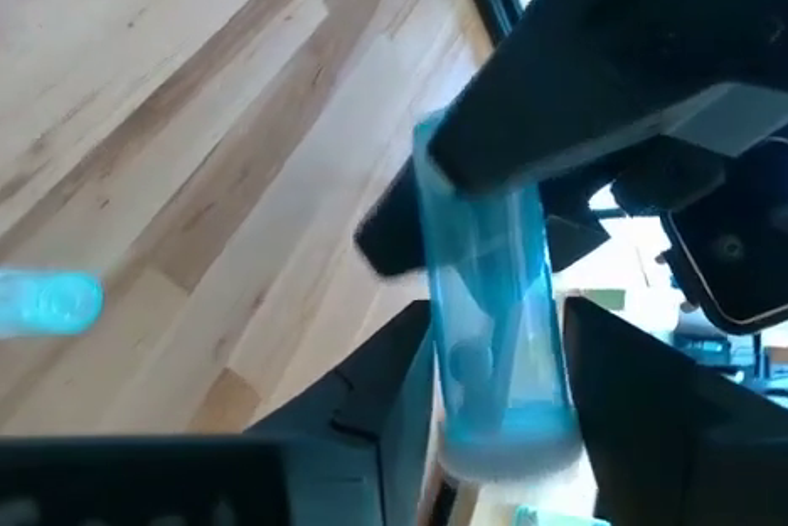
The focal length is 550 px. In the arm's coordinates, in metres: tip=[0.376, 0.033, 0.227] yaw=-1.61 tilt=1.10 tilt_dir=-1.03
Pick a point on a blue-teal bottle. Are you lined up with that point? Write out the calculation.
Blue-teal bottle: at (15, 302)
Where the gripper would land if lowered vertically: (74, 312)
Error right in the picture ≈ -0.014 m
Error up in the picture ≈ 0.003 m
Picture right, in the arm's axes = (cos(yaw), sin(yaw)) = (cos(-1.61), sin(-1.61)) = (-0.039, -0.999)
Picture up, in the arm's axes = (-sin(yaw), cos(yaw)) = (0.999, -0.039)
Move = error right × picture right + error up × picture up = -0.014 × (-0.039, -0.999) + 0.003 × (0.999, -0.039) = (0.004, 0.014) m
Target = tip + move = (0.376, 0.033) + (0.004, 0.014) = (0.380, 0.047) m
Distance to move = √(0.004² + 0.014²) = 0.015 m
Lined up (within 0.02 m)? 0.015 < 0.02, so yes
